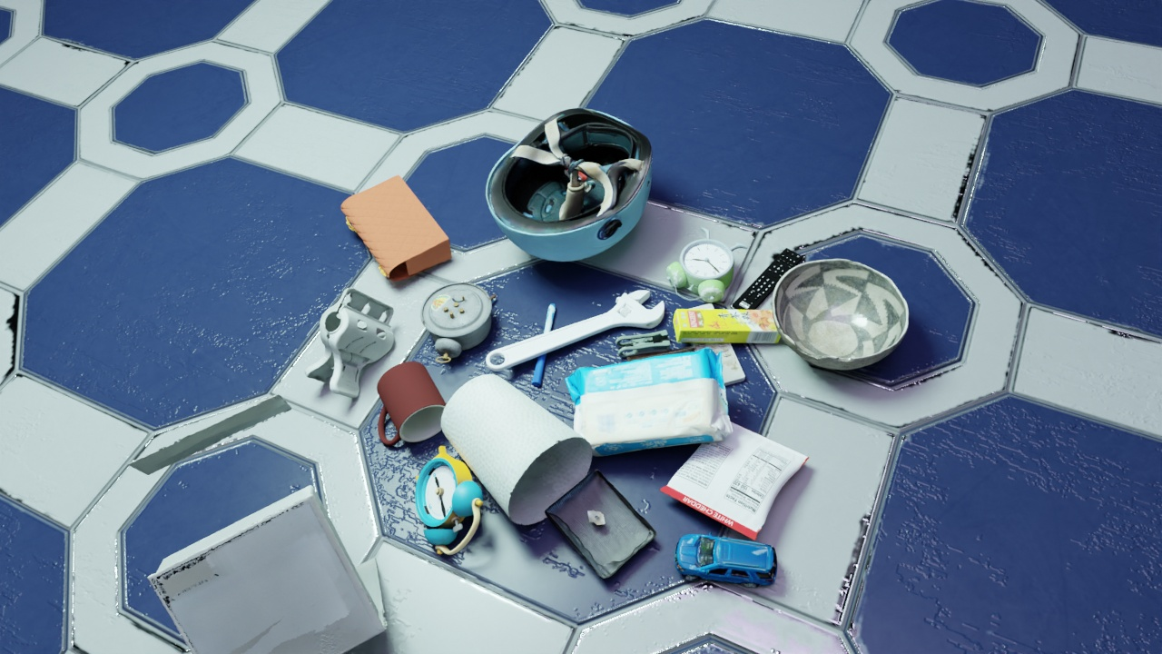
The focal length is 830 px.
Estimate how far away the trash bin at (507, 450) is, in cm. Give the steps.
Opposite edges: (456, 390), (566, 494)
Actual size ≈ 19.0 cm
Apparent size = sqrt((566 - 456)^2 + (494 - 390)^2) = 151 px
Distance from the camera = focal length * actual size / apparent size = 830 * 19.0 / 151 = 104.4 cm
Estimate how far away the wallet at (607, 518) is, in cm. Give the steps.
Opposite edges: (571, 489), (630, 559)
Actual size ≈ 11.2 cm
Apparent size = sqrt((630 - 571)^2 + (559 - 489)^2) = 92 px
Distance from the camera = focal length * actual size / apparent size = 830 * 11.2 / 92 = 101.0 cm
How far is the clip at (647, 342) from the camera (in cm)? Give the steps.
Opposite edges: (618, 350), (670, 341)
Actual size ≈ 7.5 cm
Apparent size = sqrt((670 - 618)^2 + (350 - 341)^2) = 53 px
Distance from the camera = focal length * actual size / apparent size = 830 * 7.5 / 53 = 117.5 cm
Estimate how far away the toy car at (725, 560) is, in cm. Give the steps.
Opposite edges: (675, 554), (776, 566)
Actual size ≈ 12.0 cm
Apparent size = sqrt((776 - 675)^2 + (566 - 554)^2) = 102 px
Distance from the camera = focal length * actual size / apparent size = 830 * 12.0 / 102 = 97.6 cm
